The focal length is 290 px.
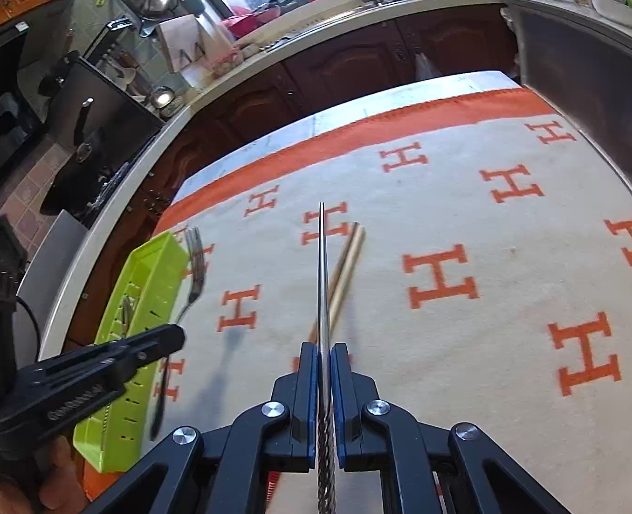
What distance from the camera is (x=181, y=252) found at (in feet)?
1.121

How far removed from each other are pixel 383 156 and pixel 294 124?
0.250 metres

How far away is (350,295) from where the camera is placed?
0.208 meters

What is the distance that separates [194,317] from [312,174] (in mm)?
211

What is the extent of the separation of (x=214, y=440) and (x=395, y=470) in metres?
0.051

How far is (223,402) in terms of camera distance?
7.90 inches

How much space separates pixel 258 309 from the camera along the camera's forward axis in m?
0.243

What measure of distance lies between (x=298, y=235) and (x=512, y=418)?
23.2cm

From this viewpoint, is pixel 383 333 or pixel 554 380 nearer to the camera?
pixel 554 380

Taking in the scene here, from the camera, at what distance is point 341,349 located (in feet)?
0.368

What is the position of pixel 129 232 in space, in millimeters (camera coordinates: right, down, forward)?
(-436, -67, 568)

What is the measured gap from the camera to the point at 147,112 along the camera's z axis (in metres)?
0.751

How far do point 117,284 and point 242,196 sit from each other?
0.734 feet

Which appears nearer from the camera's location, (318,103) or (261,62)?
(261,62)

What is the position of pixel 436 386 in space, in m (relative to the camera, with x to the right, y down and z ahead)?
(0.070, 0.073, 0.141)

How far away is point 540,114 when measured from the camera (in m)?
0.225

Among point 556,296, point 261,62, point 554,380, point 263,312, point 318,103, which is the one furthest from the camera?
point 318,103

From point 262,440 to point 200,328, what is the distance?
0.743 ft

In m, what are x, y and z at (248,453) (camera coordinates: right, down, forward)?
(-0.017, 0.048, 0.058)

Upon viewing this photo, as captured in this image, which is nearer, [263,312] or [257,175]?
[263,312]

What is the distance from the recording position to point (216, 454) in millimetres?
61

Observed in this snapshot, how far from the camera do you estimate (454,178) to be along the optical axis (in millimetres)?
227

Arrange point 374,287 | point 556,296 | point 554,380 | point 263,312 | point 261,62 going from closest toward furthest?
point 554,380
point 556,296
point 374,287
point 263,312
point 261,62
